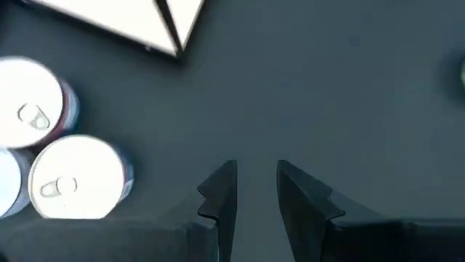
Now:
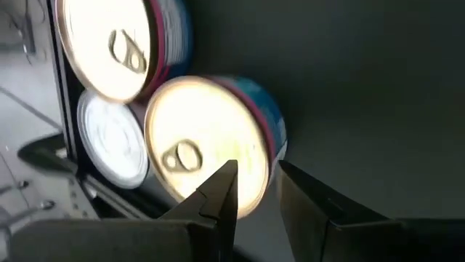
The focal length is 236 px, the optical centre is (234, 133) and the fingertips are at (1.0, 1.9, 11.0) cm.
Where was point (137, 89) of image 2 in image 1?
[36, 140]
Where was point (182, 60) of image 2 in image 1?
[70, 128]
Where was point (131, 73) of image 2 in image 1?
[32, 129]
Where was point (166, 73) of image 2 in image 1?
[59, 132]
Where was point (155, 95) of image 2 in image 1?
[51, 144]
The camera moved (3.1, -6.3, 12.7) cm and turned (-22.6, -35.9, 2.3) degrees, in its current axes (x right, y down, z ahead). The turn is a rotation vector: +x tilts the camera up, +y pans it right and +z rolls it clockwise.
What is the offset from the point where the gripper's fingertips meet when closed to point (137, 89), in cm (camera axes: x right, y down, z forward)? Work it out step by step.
Match in image 1: (36, 140)
Lens distortion: small
Without the rotation = (36, 140) rotated by (22.6, 35.9, -2.3) degrees = (212, 54)
Disparity in x = 212 − 137 = 75 px
Pixels from centre = 212 − 234 = -22 px
Depth = (focal length × move right − pixels from centre × move ahead) ÷ disparity = (236 × 3.1 − (-22) × 12.7) ÷ 75 = (731.6 − (-279.4)) ÷ 75 = 1011 ÷ 75 = 13.5 cm
Right of the camera = (x − centre x) × depth ÷ focal length = (137 − 234) × 13.5 ÷ 236 = -5.5 cm
Down from the camera = (y − centre y) × depth ÷ focal length = (89 − 133) × 13.5 ÷ 236 = -2.5 cm
Offset = (right, down, depth) − fingertips = (-5.5, -2.5, 13.5) − (1.0, 1.9, 11.0) = (-6.5, -4.4, 2.5) cm
Between the fingers? no
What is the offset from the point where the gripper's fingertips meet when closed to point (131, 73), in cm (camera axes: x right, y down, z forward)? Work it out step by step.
Match in image 1: (32, 129)
Lens distortion: small
Without the rotation = (32, 129) rotated by (22.6, 35.9, -2.3) degrees = (208, 45)
Disparity in x = 208 − 131 = 77 px
Pixels from centre = 208 − 234 = -26 px
Depth = (focal length × move right − pixels from centre × move ahead) ÷ disparity = (236 × 3.1 − (-26) × 12.7) ÷ 77 = (731.6 − (-330.2)) ÷ 77 = 1061.8 ÷ 77 = 13.8 cm
Right of the camera = (x − centre x) × depth ÷ focal length = (131 − 234) × 13.8 ÷ 236 = -6.0 cm
Down from the camera = (y − centre y) × depth ÷ focal length = (73 − 133) × 13.8 ÷ 236 = -3.5 cm
Offset = (right, down, depth) − fingertips = (-6.0, -3.5, 13.8) − (1.0, 1.9, 11.0) = (-7.0, -5.4, 2.8) cm
Between the fingers? no
